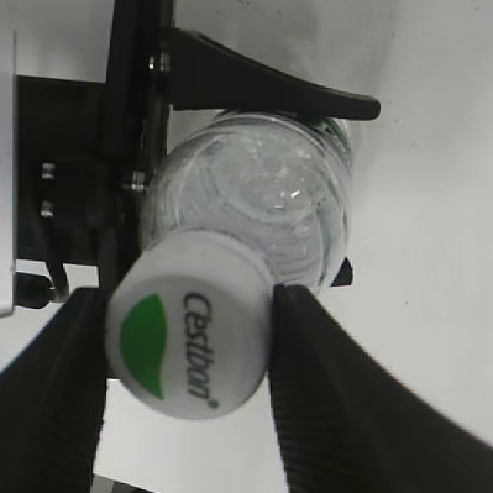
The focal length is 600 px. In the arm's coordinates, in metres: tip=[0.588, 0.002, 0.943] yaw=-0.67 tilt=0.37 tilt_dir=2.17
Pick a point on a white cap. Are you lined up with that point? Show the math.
White cap: pixel (189, 310)
Spot straight below the gripper: (191, 331)
Gap right in the image ≈ 0.005 m
Gap up in the image ≈ 0.013 m
Image right, in the arm's axes = (cos(yaw), sin(yaw)) = (cos(-0.67), sin(-0.67)) = (0.784, -0.621)
Image up, in the arm's axes = (-sin(yaw), cos(yaw)) = (0.621, 0.784)
Move = gap right × image right + gap up × image up = 0.005 × (0.784, -0.621) + 0.013 × (0.621, 0.784) = (0.012, 0.007) m
New position = tip + move = (0.588, 0.002) + (0.012, 0.007) = (0.600, 0.009) m
Distance to move = √(0.012² + 0.007²) = 0.014 m
Lined up (within 0.02 m)? 0.014 < 0.02, so yes
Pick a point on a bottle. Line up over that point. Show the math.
Bottle: pixel (245, 209)
Spot straight below the gripper: (191, 331)
Gap right in the image ≈ 0.003 m
Gap up in the image ≈ 0.016 m
Image right, in the arm's axes = (cos(yaw), sin(yaw)) = (cos(-0.67), sin(-0.67)) = (0.784, -0.621)
Image up, in the arm's axes = (-sin(yaw), cos(yaw)) = (0.621, 0.784)
Move = gap right × image right + gap up × image up = 0.003 × (0.784, -0.621) + 0.016 × (0.621, 0.784) = (0.012, 0.011) m
New position = tip + move = (0.588, 0.002) + (0.012, 0.011) = (0.600, 0.013) m
Distance to move = √(0.012² + 0.011²) = 0.016 m
Already lined up (within 0.02 m)? 0.016 < 0.02, so yes
